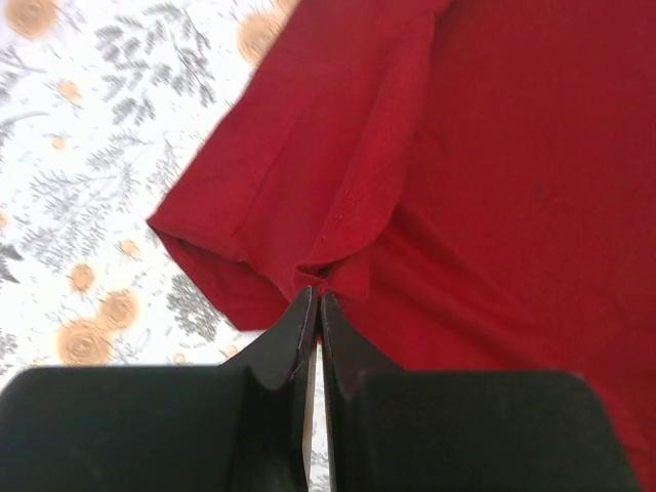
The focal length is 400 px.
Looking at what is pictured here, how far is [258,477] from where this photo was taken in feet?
0.144

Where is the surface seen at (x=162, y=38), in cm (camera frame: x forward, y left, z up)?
(30.7, 12.2, 16.3)

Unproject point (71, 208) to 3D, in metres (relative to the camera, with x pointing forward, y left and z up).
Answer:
(0.314, 0.196, 0.032)

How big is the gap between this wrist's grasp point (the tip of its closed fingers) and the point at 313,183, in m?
0.155

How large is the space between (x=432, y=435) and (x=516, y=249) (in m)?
0.309

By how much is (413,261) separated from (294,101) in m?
0.148

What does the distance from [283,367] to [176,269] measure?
259mm

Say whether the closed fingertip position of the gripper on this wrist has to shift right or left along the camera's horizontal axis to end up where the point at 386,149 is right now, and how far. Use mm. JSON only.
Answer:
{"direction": "right", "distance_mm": 42}

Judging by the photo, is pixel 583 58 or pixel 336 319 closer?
pixel 336 319

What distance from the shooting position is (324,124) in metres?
0.292

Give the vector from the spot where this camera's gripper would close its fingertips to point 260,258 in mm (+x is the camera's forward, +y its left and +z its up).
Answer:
(144, 42, 11)

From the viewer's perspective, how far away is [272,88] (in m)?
0.300

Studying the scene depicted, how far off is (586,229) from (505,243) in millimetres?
64

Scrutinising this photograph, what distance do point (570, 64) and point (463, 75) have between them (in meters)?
0.083

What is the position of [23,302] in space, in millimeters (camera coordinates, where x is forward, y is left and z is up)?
(318, 238, -43)

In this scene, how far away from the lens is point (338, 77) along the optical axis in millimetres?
290

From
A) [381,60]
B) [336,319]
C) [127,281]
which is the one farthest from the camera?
[127,281]

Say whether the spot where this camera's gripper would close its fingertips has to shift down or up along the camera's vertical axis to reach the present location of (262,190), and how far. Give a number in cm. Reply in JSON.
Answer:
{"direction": "up", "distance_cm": 6.2}

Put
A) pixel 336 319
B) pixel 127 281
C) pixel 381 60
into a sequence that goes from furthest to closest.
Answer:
pixel 127 281, pixel 381 60, pixel 336 319

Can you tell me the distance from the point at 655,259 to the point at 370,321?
226mm

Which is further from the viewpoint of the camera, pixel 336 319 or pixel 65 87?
pixel 65 87

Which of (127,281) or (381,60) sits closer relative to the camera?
(381,60)

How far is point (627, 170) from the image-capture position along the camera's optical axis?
0.303 metres

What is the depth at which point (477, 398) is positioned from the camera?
3.2 centimetres

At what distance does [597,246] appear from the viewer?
1.003 feet

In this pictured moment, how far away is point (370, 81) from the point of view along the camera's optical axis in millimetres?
284

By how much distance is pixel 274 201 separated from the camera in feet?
0.967
